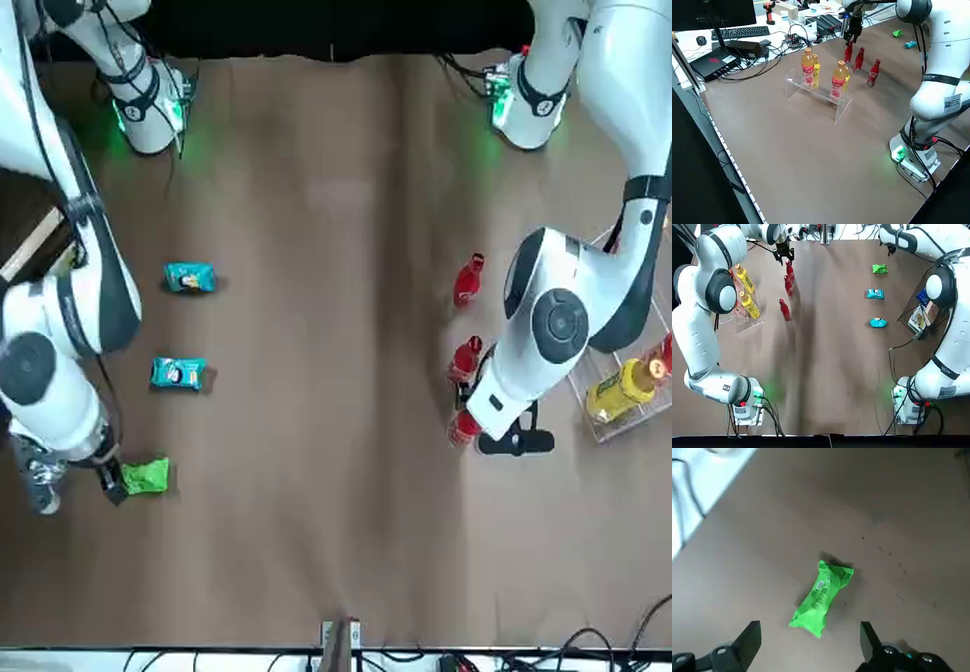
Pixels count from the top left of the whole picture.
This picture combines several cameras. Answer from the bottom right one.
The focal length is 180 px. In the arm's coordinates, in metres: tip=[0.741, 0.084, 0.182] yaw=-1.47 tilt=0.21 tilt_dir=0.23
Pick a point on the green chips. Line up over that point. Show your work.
Green chips: pixel (821, 597)
Spot straight below the gripper: (818, 603)
Error right in the image ≈ 0.004 m
Error up in the image ≈ 0.009 m
Image right, in the arm's axes = (cos(yaw), sin(yaw)) = (cos(-1.47), sin(-1.47)) = (0.101, -0.995)
Image up, in the arm's axes = (-sin(yaw), cos(yaw)) = (0.995, 0.101)
Move = error right × image right + error up × image up = 0.004 × (0.101, -0.995) + 0.009 × (0.995, 0.101) = (0.009, -0.003) m
Target = tip + move = (0.741, 0.084) + (0.009, -0.003) = (0.750, 0.081) m
Length of the move = √(0.009² + (-0.003)²) = 0.009 m
Lined up to begin with (within 0.02 m)? 0.009 < 0.02, so yes
